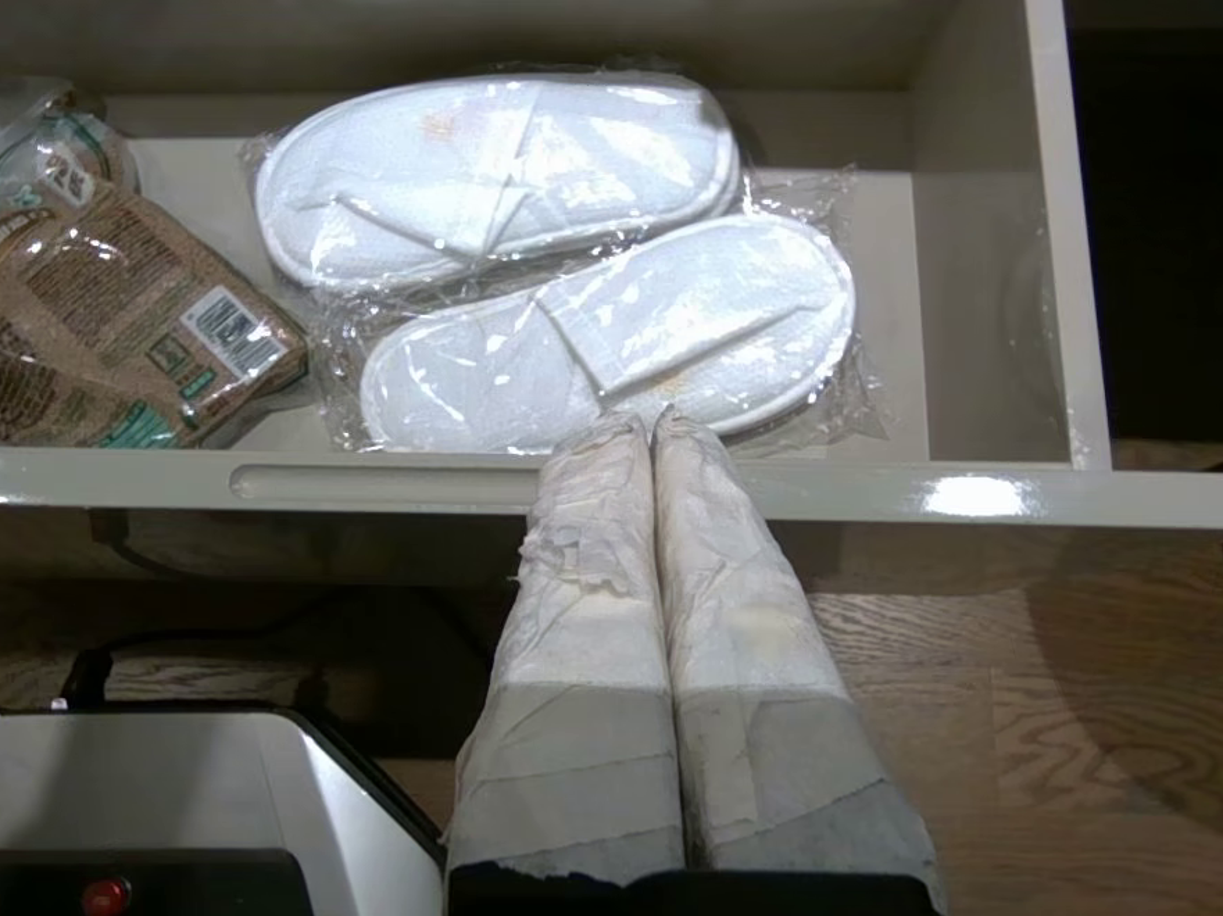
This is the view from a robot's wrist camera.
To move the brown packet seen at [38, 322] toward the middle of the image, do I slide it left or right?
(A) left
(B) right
(B) right
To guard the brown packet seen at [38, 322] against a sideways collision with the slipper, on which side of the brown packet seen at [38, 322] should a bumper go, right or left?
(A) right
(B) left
(A) right
